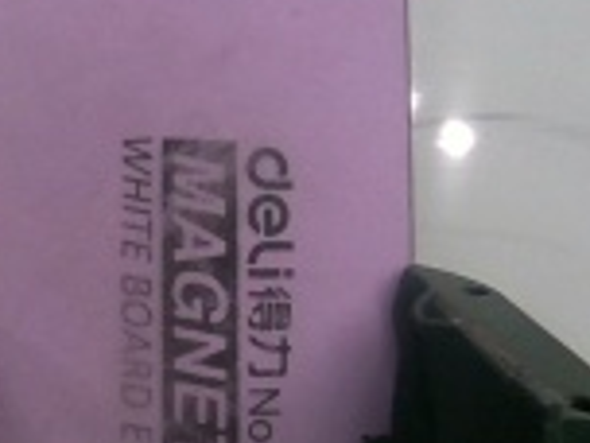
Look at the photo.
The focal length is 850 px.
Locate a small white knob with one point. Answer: Not in this picture
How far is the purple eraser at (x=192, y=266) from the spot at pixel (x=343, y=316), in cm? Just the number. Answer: 1.7
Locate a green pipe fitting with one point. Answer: No green pipe fitting in this image
